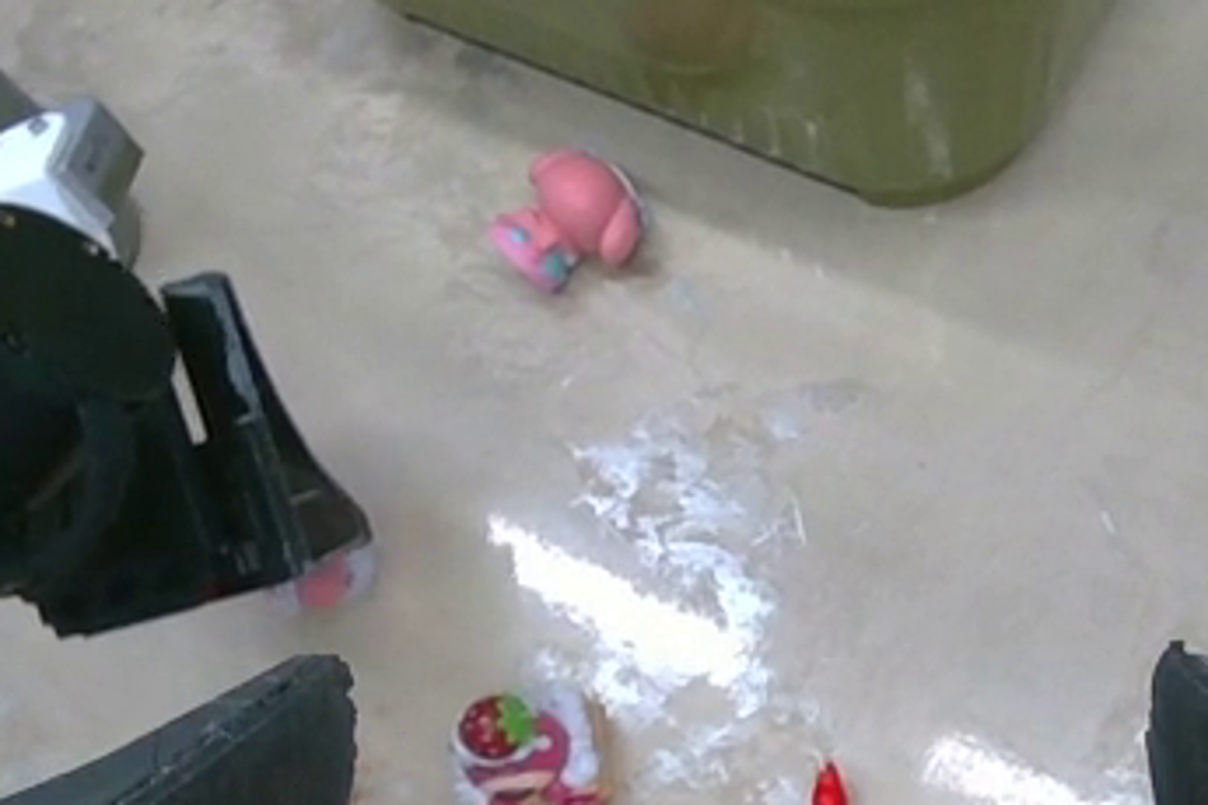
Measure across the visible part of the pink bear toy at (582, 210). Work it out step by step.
Actual span ≈ 5.5 cm
Opposite edges: (532, 282), (611, 170)
Apparent span = √((611 - 532)² + (282 - 170)²) = 137 px
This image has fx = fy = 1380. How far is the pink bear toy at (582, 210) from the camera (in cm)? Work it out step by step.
Distance = focal length · actual span / apparent span = 1380 · 5.5 / 137 = 55.4 cm
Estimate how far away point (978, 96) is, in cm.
48.1
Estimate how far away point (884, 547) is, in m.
0.518
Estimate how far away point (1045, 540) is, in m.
0.509
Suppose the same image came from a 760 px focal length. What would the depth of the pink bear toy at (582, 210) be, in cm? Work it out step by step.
Distance = focal length · actual span / apparent span = 760 · 5.5 / 137 = 30.5 cm
